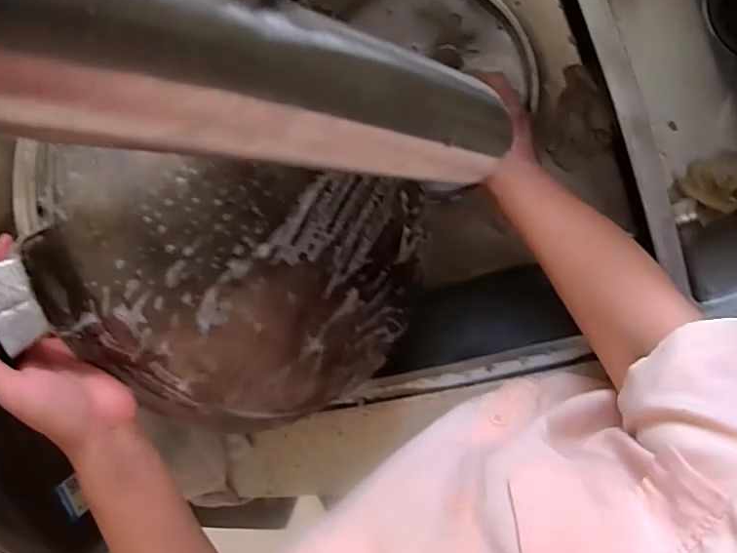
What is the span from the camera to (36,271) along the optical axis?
329 millimetres

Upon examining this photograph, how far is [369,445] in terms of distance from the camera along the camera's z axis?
0.54 metres

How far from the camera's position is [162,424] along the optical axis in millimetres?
571

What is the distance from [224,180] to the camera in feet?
1.06

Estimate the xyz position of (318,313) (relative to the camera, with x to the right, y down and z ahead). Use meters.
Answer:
(-0.031, 0.023, 0.370)

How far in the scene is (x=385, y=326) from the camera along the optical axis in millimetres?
427

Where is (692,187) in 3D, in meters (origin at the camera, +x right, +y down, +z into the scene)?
(0.333, -0.088, 0.548)

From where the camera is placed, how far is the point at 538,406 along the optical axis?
383mm

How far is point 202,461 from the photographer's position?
23.32 inches

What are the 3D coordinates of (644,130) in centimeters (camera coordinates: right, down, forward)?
(19.0, -9.9, 37.3)

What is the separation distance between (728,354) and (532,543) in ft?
0.46

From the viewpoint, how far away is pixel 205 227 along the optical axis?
32.2 cm

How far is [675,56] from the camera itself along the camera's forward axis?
544mm
